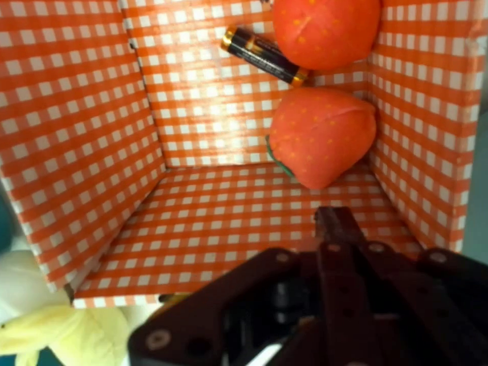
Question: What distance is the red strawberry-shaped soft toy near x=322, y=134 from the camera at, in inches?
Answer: Somewhere near 7.5 in.

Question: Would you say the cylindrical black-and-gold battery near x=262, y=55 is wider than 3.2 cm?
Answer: No

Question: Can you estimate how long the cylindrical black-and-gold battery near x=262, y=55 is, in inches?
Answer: Around 2.0 in long.

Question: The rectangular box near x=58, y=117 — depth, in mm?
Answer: Roughly 173 mm.

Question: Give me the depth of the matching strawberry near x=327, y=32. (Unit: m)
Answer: The depth is 0.177 m.

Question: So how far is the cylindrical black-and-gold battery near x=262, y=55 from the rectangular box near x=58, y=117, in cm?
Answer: Straight line: 10.7 cm.

